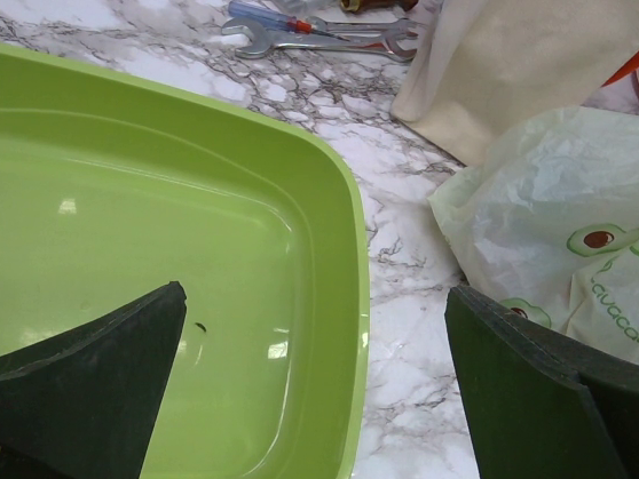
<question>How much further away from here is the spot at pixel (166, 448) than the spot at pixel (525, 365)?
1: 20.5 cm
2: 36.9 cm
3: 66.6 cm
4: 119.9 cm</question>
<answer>1</answer>
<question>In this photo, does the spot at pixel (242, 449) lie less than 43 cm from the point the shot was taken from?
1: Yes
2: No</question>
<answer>1</answer>
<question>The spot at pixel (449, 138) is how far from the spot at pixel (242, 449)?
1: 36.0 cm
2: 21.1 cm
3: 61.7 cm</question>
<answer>1</answer>
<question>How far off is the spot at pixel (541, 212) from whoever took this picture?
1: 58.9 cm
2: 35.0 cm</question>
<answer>2</answer>
